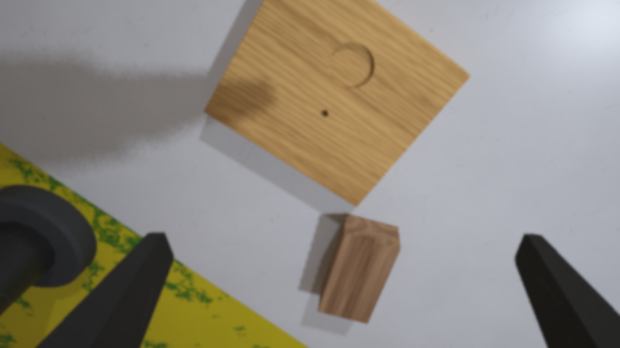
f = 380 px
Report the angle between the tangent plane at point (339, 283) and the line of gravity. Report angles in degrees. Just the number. 90
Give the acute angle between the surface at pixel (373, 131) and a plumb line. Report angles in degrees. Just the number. 90
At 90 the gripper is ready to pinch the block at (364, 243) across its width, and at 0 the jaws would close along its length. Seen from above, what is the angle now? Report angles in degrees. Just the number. 75
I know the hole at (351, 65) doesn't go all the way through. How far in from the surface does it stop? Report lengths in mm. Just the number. 3
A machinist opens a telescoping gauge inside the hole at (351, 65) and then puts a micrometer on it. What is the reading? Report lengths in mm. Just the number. 26
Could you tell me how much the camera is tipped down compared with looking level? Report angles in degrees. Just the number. 60
